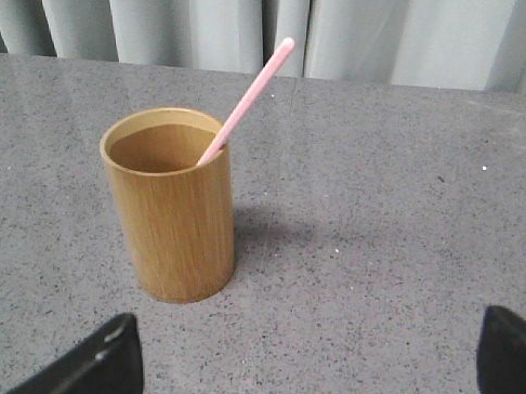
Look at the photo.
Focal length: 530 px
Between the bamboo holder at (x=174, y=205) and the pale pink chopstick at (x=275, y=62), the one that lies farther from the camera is the bamboo holder.
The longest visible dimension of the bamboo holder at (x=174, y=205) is 147 mm.
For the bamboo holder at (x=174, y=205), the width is 76 mm.
